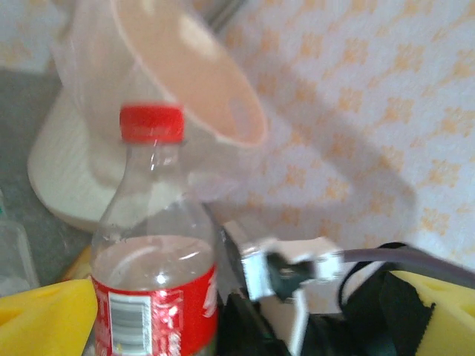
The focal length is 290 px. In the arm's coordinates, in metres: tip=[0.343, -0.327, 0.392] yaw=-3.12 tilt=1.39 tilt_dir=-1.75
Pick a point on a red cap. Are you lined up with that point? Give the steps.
Red cap: pixel (153, 122)
Spot straight below the gripper: (109, 346)
Error right in the picture ≈ -0.039 m (as if seen from straight overhead; perspective puts the point's pixel right of the landing spot)
Error up in the picture ≈ 0.074 m
Picture right, in the arm's axes = (cos(yaw), sin(yaw)) = (cos(-3.12), sin(-3.12)) = (-1.000, -0.022)
Picture up, in the arm's axes = (-sin(yaw), cos(yaw)) = (0.022, -1.000)
Move = error right * picture right + error up * picture up = -0.039 * (-1.000, -0.022) + 0.074 * (0.022, -1.000) = (0.041, -0.073) m
New position = tip + move = (0.343, -0.327) + (0.041, -0.073) = (0.384, -0.400) m
Distance to move = sqrt(0.041^2 + (-0.073)^2) = 0.084 m
Lined up (within 0.02 m)? 0.084 >= 0.02, so no
